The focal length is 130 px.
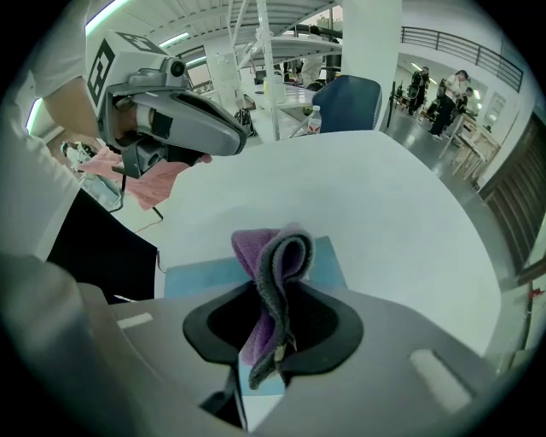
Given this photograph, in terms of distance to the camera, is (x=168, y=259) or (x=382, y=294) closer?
(x=382, y=294)

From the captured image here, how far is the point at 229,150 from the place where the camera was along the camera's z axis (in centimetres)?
10.3

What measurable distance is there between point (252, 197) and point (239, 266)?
10.6cm

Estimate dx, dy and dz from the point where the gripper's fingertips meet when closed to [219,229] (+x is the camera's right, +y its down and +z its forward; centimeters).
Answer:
(-6.9, -3.5, 6.7)

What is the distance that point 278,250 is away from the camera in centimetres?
9.5

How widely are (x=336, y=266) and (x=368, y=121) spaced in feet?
2.170

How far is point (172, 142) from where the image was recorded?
0.084 metres

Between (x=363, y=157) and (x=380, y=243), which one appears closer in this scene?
(x=380, y=243)

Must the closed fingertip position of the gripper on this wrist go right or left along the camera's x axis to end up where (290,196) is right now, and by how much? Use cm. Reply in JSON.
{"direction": "right", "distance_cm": 3.3}

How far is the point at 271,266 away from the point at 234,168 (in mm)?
219

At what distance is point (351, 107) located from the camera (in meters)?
0.467

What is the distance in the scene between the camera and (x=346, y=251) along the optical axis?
0.141 metres

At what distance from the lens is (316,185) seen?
201 mm

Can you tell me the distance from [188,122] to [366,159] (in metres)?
0.310

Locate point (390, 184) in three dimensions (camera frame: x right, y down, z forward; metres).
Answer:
(0.215, -0.058, 0.185)

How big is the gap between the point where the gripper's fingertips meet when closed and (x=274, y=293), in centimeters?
1.9

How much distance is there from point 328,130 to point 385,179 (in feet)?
2.092

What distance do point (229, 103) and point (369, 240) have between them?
4.518 meters

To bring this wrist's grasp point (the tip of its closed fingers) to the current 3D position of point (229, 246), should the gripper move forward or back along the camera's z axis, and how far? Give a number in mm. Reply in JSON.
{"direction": "forward", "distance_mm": 52}

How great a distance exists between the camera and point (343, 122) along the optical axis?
0.547 m

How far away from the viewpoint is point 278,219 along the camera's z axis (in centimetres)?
17.3

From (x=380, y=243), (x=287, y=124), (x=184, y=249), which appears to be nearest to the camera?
(x=380, y=243)

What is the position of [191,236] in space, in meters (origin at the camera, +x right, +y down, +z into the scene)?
(-0.121, 0.030, 0.171)

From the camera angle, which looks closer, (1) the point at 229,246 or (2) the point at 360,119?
(1) the point at 229,246

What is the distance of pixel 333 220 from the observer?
16.4 centimetres

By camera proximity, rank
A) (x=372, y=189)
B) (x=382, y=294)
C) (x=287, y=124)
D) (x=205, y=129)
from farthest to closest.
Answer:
(x=287, y=124) → (x=372, y=189) → (x=382, y=294) → (x=205, y=129)

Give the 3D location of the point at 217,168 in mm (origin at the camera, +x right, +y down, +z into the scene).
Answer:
(-118, -102, 253)
